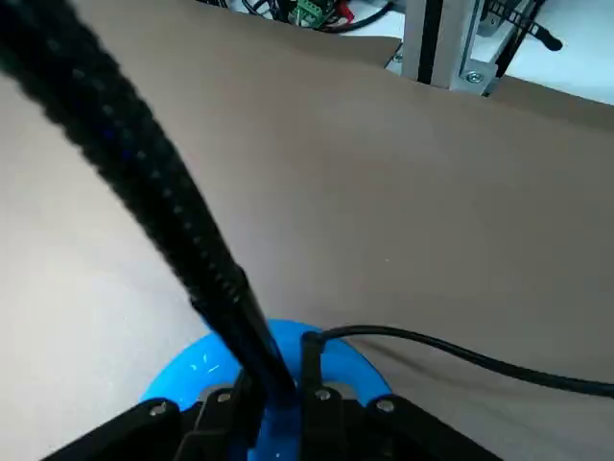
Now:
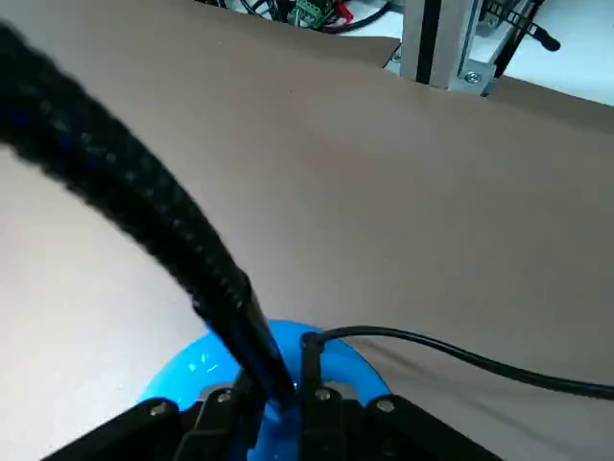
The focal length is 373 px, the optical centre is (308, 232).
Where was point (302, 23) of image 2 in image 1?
[303, 23]
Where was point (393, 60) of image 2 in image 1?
[395, 59]
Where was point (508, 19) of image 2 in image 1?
[510, 19]
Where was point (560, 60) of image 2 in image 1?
[564, 59]
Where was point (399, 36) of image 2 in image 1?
[400, 35]
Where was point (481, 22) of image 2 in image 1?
[482, 22]
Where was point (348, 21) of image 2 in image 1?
[349, 21]
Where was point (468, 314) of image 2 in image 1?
[470, 314]
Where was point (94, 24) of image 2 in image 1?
[95, 24]
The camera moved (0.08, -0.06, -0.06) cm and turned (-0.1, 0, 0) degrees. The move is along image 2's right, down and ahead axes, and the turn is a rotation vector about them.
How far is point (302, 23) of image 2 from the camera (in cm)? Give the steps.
Same point in image 1: (303, 23)
Lens distortion: small
With the camera's turn undone = (303, 23) rotated by (0.1, 0, 0) degrees = (303, 22)
Parallax in x = 303 - 302 = 1 px, too small to triangulate
Depth by eye: about 36.2 cm
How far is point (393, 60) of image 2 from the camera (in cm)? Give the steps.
Same point in image 1: (395, 59)
Lens distortion: small
With the camera's turn undone = (395, 59) rotated by (0.1, 0, 0) degrees = (395, 58)
Parallax in x = 395 - 393 = 2 px, too small to triangulate
Depth by eye: about 30.0 cm
